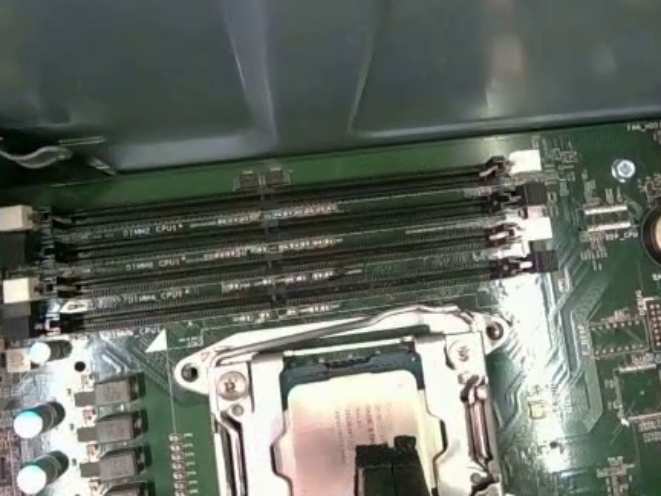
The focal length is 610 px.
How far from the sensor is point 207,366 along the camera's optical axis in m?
0.184

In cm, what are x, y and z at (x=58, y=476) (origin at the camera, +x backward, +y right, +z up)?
(-18.0, -7.9, -6.6)

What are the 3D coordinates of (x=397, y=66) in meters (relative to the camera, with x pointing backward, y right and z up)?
(-0.136, 0.015, 0.041)

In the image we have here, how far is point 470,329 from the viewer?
0.186 metres

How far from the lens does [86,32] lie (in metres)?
0.108

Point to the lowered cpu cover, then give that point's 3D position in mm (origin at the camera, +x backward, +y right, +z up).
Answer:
[472,423], at (-181, 42, -52)

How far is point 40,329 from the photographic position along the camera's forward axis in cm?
17.0

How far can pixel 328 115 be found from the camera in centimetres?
16.5

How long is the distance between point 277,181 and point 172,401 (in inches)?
2.90

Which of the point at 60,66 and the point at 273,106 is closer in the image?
the point at 60,66

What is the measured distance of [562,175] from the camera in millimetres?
197

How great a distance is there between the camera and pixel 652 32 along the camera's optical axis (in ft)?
0.431

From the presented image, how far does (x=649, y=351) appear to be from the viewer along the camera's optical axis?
0.192 meters

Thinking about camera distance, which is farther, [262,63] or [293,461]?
[293,461]

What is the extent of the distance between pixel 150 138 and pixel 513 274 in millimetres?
117

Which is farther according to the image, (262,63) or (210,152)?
(210,152)

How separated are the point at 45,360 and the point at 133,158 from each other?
64mm

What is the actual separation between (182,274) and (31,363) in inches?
1.97
